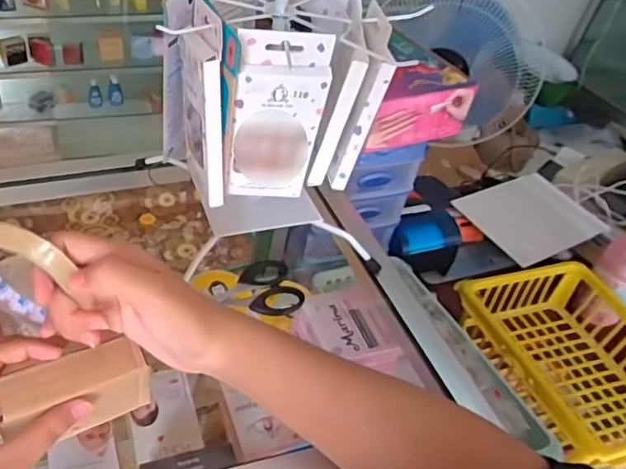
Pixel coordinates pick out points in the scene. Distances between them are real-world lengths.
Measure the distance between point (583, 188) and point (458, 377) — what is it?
2.123ft

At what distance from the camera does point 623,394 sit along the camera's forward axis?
0.811 meters

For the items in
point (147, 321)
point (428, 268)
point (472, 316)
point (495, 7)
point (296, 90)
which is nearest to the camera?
point (147, 321)

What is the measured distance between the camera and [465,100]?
665 mm

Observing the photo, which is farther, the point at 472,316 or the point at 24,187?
the point at 472,316

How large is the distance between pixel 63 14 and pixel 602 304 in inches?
62.66

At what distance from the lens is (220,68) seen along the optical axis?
367 millimetres

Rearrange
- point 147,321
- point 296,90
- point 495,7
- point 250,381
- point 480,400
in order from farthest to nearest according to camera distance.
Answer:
1. point 495,7
2. point 480,400
3. point 296,90
4. point 250,381
5. point 147,321

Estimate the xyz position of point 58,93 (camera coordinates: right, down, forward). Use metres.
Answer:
(-0.882, -0.489, 1.776)

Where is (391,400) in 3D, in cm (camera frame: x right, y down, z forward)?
(4.5, 10.4, 37.4)

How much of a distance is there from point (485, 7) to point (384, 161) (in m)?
0.769

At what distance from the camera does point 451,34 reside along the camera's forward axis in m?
1.444

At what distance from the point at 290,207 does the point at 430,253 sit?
0.403m

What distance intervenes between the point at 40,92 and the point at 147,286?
5.768ft

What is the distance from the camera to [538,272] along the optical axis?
853 millimetres

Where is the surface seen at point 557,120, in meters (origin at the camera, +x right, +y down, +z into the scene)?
(0.995, -0.491, 2.611)

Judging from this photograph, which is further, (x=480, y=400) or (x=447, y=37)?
(x=447, y=37)

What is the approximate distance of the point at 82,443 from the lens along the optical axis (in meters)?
0.565

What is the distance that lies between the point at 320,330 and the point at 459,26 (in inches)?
42.99

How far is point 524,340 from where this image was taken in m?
0.856

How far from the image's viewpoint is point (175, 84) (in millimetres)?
430

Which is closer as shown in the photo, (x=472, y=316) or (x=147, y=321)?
(x=147, y=321)

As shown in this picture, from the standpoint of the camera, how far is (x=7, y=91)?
171.9 centimetres
